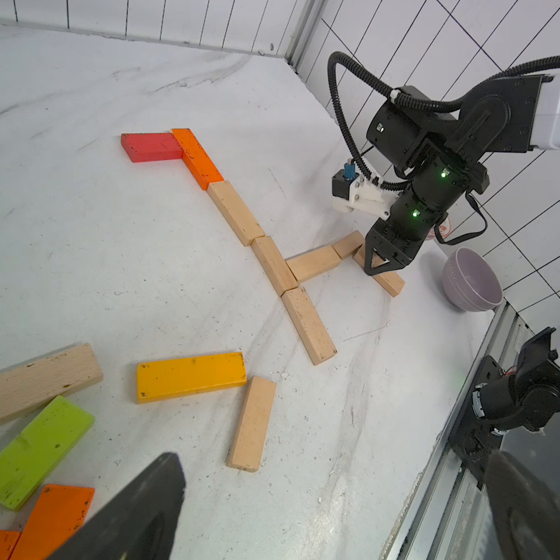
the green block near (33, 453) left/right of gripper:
left
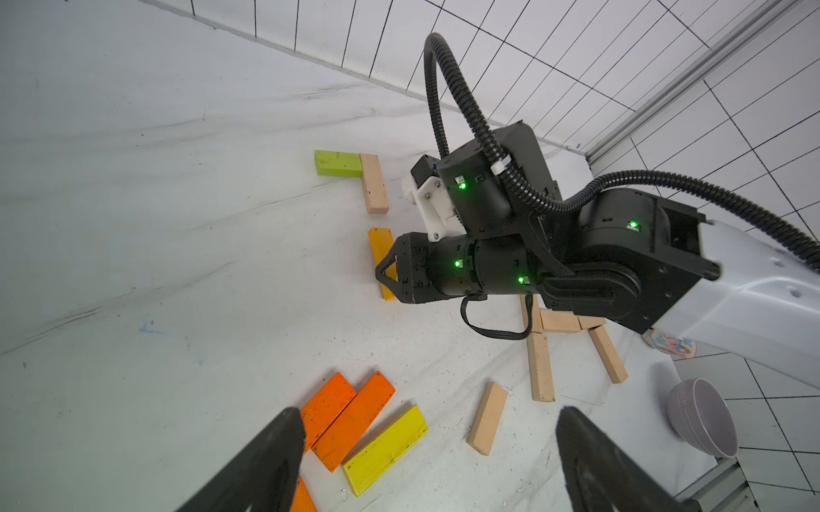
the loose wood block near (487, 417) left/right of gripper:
right
